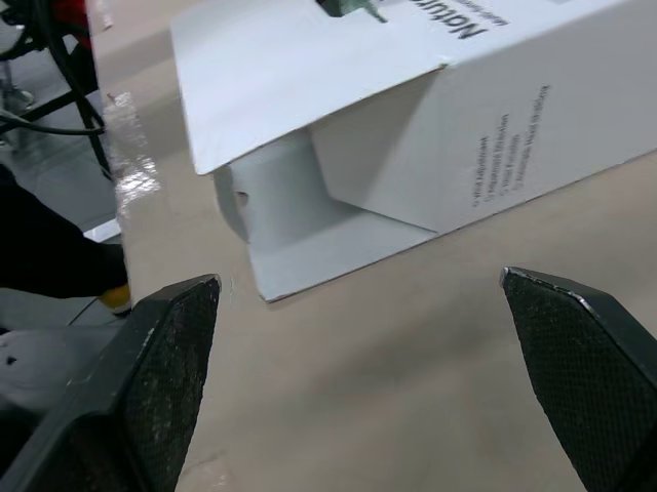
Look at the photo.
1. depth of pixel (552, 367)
About 80 millimeters.
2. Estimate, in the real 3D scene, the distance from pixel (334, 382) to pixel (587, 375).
About 102 millimeters.
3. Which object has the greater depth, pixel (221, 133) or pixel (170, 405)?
Pixel (221, 133).
